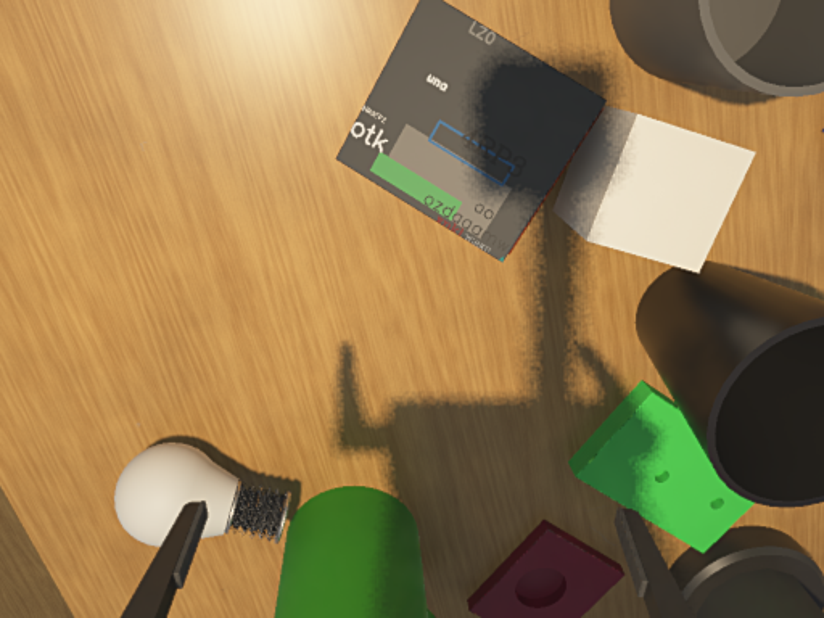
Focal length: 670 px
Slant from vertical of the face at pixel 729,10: 90 deg
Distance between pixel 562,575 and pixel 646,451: 96mm
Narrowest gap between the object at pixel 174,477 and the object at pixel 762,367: 181mm
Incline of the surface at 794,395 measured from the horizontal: 83 deg
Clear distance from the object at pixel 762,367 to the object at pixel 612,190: 13mm
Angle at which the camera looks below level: 68 deg
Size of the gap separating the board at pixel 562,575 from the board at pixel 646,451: 36mm
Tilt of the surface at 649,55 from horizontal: 90 deg
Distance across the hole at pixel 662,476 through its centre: 8mm
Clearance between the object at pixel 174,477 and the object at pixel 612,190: 181mm
